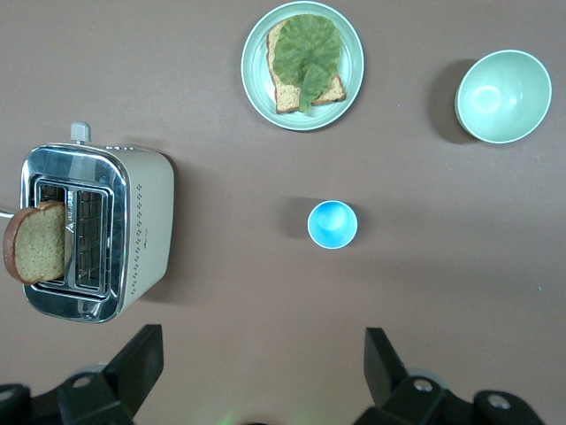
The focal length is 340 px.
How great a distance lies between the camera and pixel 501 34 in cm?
54.6

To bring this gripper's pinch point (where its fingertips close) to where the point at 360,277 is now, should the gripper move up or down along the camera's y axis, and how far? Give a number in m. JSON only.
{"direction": "down", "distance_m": 0.051}

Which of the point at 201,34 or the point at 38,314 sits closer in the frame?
the point at 201,34

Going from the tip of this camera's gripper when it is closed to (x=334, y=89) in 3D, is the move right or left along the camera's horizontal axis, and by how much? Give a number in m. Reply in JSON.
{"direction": "right", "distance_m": 0.090}

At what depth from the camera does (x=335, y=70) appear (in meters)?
0.55

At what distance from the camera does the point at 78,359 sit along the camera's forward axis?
70.8 cm

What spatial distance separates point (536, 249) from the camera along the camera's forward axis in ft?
1.97

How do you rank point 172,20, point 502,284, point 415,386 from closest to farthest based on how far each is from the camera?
point 415,386 → point 172,20 → point 502,284

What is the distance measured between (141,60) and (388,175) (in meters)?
0.48

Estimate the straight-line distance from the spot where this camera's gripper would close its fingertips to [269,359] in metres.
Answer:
0.56

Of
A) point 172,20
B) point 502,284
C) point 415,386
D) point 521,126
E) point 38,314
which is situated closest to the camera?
point 415,386

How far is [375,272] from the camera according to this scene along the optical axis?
630mm

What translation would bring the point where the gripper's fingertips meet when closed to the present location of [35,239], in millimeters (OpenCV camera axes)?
(-318, -32, 281)

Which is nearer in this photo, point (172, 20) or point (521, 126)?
point (521, 126)

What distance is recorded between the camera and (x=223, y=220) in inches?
24.95

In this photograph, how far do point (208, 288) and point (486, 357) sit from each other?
1.791 feet

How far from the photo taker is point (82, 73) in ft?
1.98

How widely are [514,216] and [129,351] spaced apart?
657mm

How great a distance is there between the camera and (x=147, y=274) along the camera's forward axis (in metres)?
0.55

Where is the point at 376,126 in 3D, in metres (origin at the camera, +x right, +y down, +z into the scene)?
(0.155, -0.154, 0.585)

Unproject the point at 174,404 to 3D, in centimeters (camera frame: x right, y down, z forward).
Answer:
(-23.2, 39.2, 71.1)

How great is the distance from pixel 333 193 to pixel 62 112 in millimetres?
514

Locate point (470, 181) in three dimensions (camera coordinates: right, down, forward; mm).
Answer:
(320, -59, 590)

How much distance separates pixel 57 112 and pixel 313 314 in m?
0.60

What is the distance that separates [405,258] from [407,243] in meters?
0.03

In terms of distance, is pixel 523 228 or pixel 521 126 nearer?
pixel 521 126

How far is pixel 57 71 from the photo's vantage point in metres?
0.61
